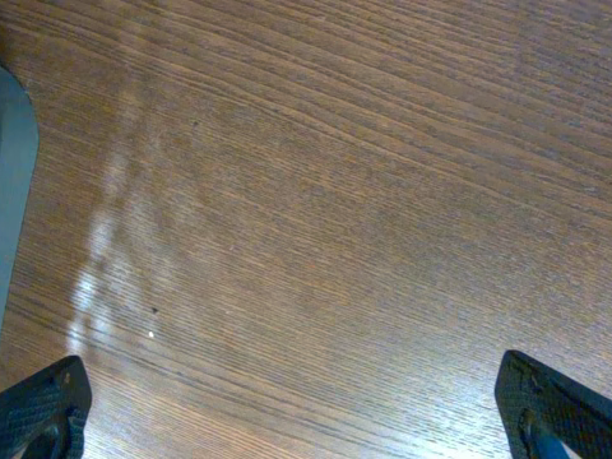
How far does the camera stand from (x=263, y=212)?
213mm

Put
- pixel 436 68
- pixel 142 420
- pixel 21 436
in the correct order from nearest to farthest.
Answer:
pixel 21 436 → pixel 436 68 → pixel 142 420

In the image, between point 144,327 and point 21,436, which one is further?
point 144,327

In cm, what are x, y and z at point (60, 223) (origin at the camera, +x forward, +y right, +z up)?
(23.4, -14.1, 0.3)

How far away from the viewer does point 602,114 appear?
18.1 cm

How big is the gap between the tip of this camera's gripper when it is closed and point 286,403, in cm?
15.3

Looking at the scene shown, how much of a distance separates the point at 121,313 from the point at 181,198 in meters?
0.080

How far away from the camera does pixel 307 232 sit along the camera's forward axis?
0.212 m

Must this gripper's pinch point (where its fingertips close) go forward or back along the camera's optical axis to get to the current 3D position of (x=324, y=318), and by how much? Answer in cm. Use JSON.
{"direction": "forward", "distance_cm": 12.5}

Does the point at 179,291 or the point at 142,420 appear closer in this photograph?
the point at 179,291

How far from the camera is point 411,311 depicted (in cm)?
21.2

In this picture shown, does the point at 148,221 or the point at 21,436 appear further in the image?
the point at 148,221

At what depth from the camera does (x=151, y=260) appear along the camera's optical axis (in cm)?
22.9

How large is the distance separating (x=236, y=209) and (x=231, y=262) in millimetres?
29

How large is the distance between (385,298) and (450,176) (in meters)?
0.068

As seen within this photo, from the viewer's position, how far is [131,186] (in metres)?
0.222

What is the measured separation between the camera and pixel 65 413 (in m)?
0.086

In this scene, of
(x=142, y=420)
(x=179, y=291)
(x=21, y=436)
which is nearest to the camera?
(x=21, y=436)

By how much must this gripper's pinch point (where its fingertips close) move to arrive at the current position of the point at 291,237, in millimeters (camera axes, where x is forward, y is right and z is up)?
(119, -5, 30)

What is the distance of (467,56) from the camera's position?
0.185m

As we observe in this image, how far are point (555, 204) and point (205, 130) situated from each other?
6.72 inches

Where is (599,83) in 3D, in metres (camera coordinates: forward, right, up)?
(0.179, 0.126, 0.063)

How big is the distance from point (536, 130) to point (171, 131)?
175mm

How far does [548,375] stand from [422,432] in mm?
166

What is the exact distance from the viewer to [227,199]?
8.47 inches

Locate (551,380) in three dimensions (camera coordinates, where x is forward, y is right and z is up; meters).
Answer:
(0.079, 0.047, -0.029)

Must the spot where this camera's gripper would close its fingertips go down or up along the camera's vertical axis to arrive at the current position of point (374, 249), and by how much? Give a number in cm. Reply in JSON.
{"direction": "up", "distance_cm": 2.4}
